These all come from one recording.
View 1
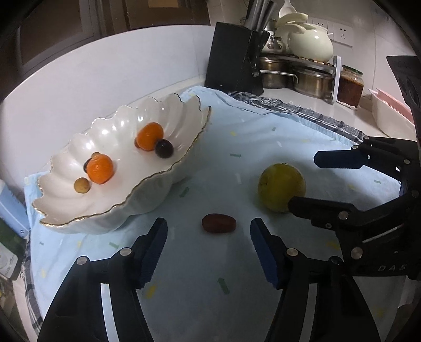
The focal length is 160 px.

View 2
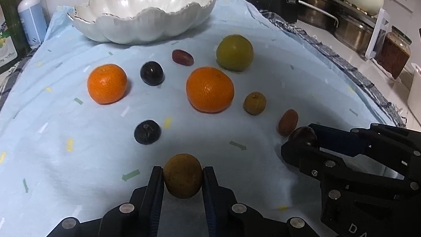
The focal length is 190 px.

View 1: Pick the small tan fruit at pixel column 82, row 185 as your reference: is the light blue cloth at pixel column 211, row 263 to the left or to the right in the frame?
right
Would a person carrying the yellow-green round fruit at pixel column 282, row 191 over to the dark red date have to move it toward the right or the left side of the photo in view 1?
left
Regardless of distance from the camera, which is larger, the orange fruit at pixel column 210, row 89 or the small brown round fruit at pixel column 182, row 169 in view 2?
orange fruit
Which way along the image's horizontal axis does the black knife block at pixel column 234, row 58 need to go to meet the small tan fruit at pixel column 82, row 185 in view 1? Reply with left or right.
left
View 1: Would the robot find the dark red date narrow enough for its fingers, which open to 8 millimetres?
no
